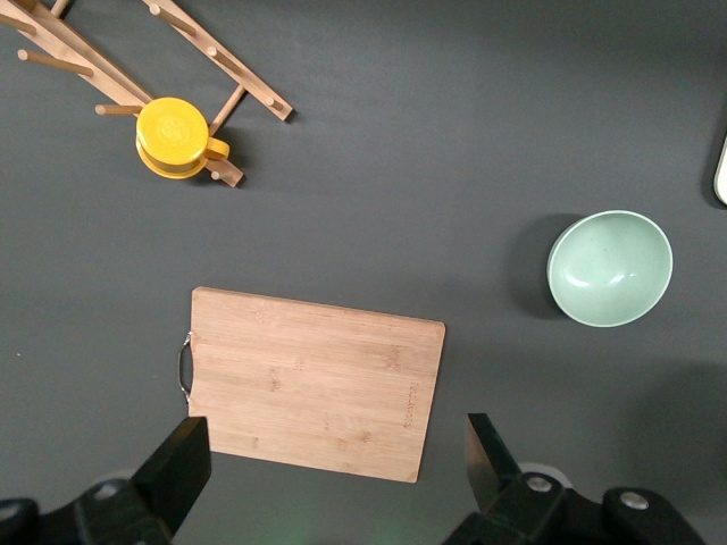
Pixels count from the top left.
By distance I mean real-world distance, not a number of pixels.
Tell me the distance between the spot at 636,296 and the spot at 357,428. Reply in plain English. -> They're about 38.9 cm apart.
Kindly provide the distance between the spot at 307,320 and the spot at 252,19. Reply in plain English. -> The distance is about 36.4 cm.
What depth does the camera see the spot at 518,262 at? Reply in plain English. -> It's about 54.9 cm away.
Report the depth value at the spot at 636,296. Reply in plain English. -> Roughly 51.3 cm.
